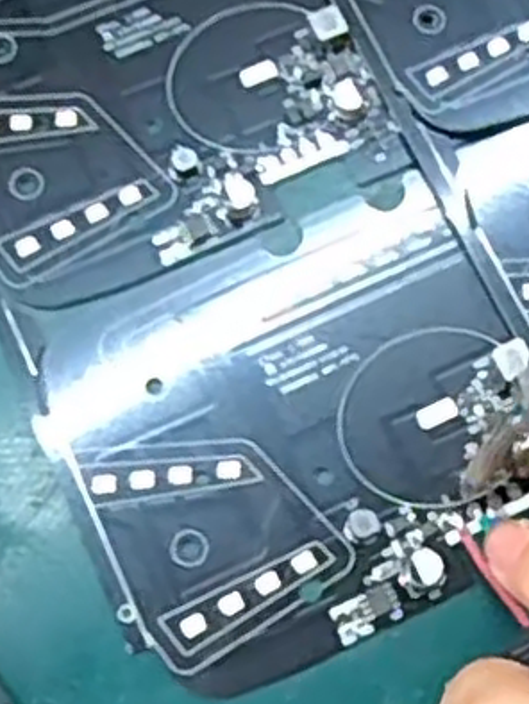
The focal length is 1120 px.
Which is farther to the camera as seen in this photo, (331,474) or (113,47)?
(113,47)

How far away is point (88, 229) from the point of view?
22.4 cm

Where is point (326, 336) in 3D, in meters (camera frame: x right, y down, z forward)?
(0.012, -0.003, 0.215)

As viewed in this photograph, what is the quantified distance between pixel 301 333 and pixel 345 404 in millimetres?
17

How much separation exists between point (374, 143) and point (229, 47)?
37 millimetres

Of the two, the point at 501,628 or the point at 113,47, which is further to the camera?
the point at 113,47

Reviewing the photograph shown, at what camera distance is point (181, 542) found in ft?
0.667

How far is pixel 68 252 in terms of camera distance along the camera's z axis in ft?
0.730

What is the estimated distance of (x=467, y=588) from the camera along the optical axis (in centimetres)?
20.0

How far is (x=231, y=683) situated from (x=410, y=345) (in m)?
0.071

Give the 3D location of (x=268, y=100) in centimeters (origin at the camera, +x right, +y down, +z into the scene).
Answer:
(0.1, -5.2, 23.1)

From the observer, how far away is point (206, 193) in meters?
0.224

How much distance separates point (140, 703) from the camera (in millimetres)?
197

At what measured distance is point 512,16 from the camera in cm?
23.4

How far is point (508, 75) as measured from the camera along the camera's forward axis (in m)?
0.231

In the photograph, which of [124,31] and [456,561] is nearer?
[456,561]

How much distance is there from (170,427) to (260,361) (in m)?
0.021

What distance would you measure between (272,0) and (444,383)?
9.0cm

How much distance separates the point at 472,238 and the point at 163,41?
0.252 ft

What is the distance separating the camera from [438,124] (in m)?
0.227

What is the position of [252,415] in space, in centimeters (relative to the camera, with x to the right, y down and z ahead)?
(-0.2, 1.2, 21.0)
